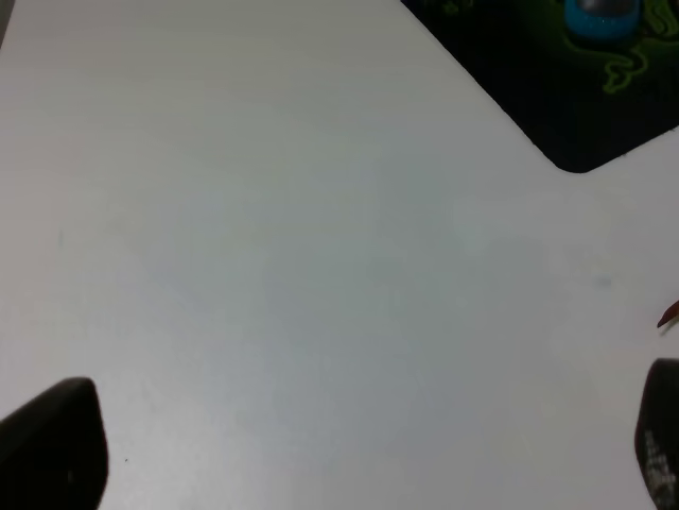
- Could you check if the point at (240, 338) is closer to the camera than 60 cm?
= yep
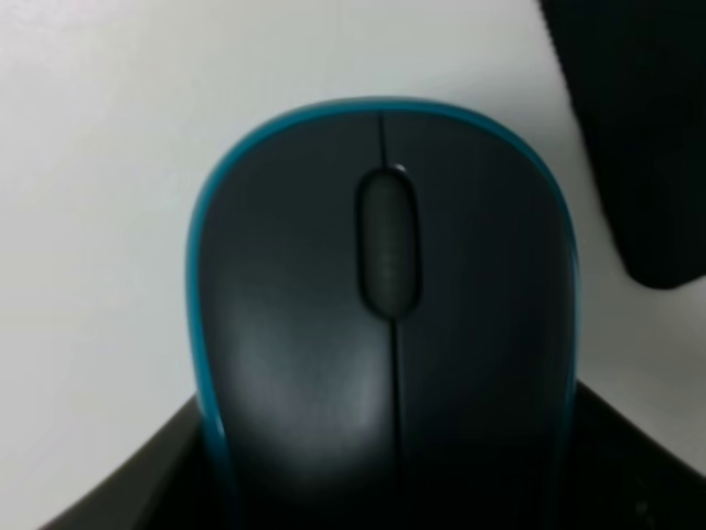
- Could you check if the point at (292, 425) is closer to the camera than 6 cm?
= nope
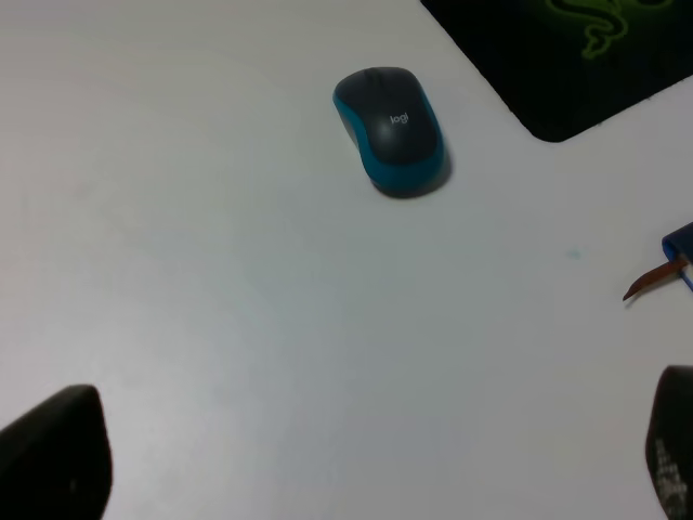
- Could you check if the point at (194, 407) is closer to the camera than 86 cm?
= yep
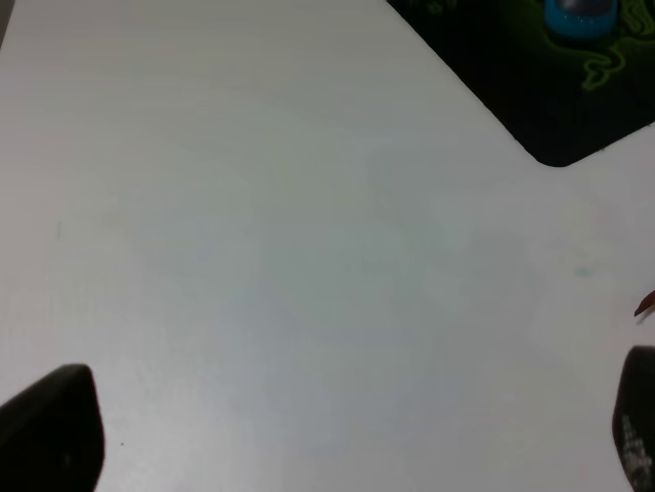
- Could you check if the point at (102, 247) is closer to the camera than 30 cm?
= nope
